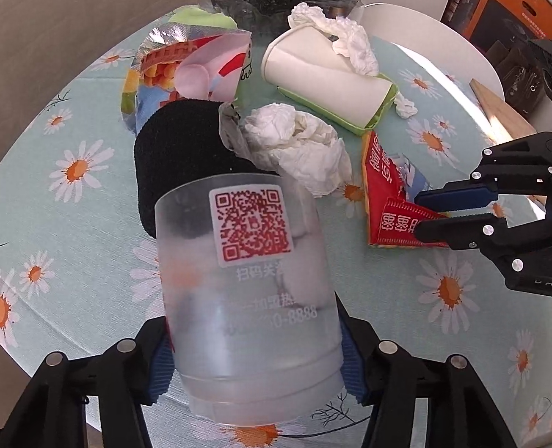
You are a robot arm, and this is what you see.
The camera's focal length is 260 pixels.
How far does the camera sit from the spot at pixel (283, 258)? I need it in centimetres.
6.6 centimetres.
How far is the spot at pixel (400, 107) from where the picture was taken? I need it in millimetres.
226 millimetres.
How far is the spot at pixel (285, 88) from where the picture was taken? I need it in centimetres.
18.9 centimetres.
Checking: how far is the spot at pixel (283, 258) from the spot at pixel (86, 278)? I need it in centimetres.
13.7 centimetres.
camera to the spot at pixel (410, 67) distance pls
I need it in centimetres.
31.2 centimetres.
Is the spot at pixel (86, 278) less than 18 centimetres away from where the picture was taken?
Yes.
